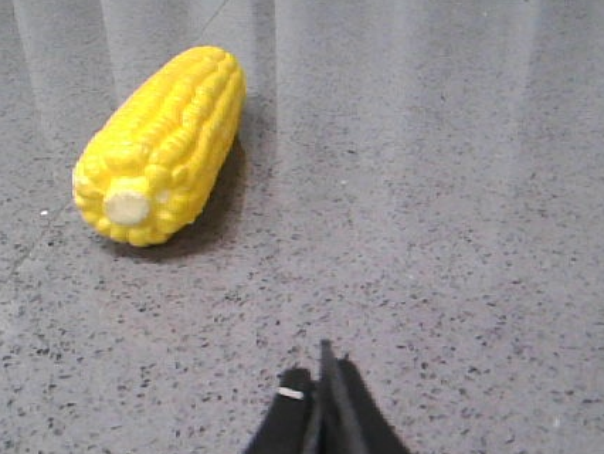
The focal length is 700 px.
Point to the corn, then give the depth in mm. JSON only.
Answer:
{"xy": [160, 145], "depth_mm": 255}

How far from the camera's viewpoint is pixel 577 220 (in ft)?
0.966

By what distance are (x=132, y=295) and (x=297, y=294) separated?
0.058 m

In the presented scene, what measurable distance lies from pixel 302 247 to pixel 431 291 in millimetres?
55

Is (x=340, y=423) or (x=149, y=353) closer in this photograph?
(x=340, y=423)

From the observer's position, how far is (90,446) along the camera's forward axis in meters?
0.191

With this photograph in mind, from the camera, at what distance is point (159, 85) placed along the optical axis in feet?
0.991

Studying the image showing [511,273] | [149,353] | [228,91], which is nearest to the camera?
[149,353]

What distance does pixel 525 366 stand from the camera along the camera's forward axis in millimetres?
217

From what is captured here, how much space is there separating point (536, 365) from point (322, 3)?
48.2 centimetres

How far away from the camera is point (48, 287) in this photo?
25.4 centimetres

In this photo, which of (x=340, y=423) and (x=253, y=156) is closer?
(x=340, y=423)

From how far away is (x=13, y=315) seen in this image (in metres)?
0.240

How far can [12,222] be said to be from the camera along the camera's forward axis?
0.294 metres

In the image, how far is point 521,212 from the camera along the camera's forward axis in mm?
301

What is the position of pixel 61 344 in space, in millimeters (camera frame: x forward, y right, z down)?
(227, -77, 38)

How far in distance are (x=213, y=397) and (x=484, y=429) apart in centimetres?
7.8

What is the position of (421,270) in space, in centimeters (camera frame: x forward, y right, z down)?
(26.2, 4.5, 1.6)
